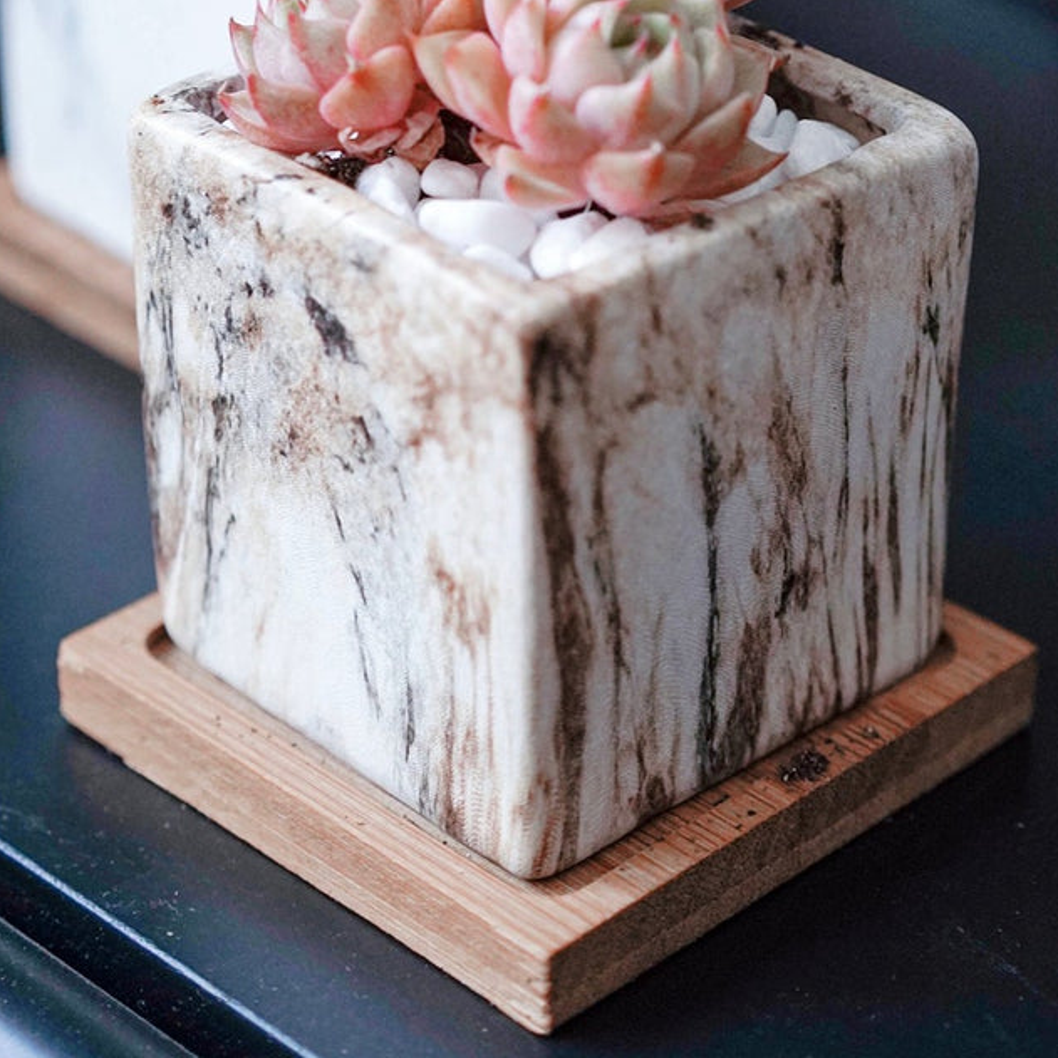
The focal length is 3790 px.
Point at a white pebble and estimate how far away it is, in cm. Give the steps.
Location: (478, 223)
Edge pixels: (416, 213), (535, 232)
Span in the image = √((535 − 416)² + (232 − 213)²) = 121 px
Actual span ≈ 1.4 cm
Distance from the camera = focal length × actual span ÷ span in the image = 3790 × 1.4 ÷ 121 = 43.9 cm
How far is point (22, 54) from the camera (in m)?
0.59
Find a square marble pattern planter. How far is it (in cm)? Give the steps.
Location: (555, 465)
Edge pixels: (153, 492), (944, 445)
Span in the image = √((944 − 153)² + (492 − 445)²) = 792 px
Actual span ≈ 9.2 cm
Distance from the camera = focal length × actual span ÷ span in the image = 3790 × 9.2 ÷ 792 = 44.0 cm
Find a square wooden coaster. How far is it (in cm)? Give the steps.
Location: (562, 909)
Edge pixels: (66, 715), (1018, 728)
Span in the image = √((1018 − 66)² + (728 − 715)²) = 952 px
Actual span ≈ 11.5 cm
Distance from the camera = focal length × actual span ÷ span in the image = 3790 × 11.5 ÷ 952 = 45.8 cm
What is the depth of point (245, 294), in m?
0.44
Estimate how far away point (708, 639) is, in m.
0.44
